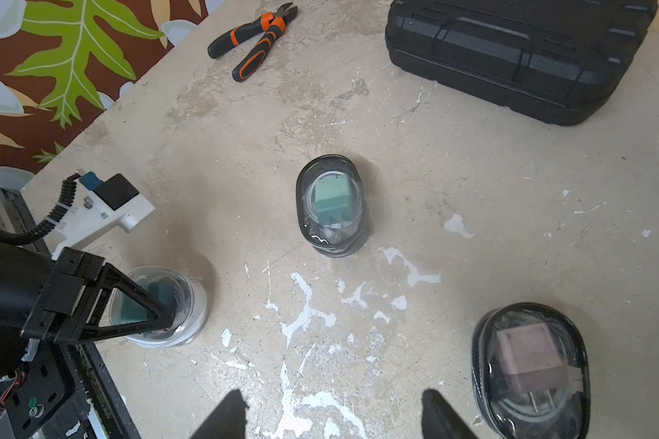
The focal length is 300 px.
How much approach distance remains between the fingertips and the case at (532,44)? around 27.5 cm
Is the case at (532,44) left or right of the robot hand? right
